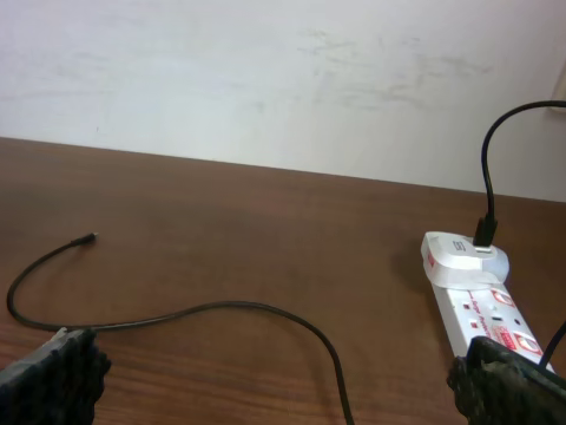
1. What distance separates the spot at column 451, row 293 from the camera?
34.7 centimetres
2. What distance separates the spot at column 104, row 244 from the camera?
41.3 centimetres
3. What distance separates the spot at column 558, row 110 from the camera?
54.3 centimetres
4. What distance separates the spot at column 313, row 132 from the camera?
59.8 centimetres
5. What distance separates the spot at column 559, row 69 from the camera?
51.7 centimetres
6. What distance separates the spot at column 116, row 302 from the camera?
33.9 centimetres
